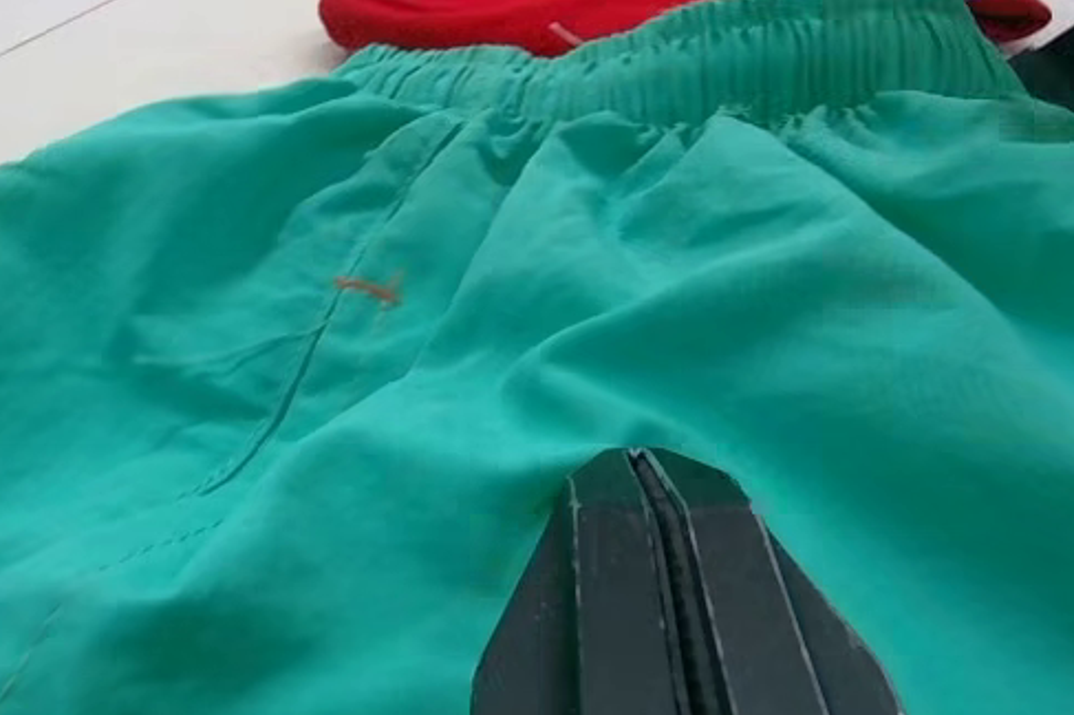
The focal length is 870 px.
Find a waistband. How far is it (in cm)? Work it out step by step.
Pixel: (768, 56)
Endpoints: (398, 97), (977, 32)
Size in the image = √((977 - 398)² + (97 - 32)²) = 583 px
True size ≈ 10.9 cm
Distance = focal length · true size / size in the image = 870 · 10.9 / 583 = 16.3 cm
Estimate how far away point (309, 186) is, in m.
0.155
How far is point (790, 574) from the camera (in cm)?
6.9
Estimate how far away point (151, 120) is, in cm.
15.8
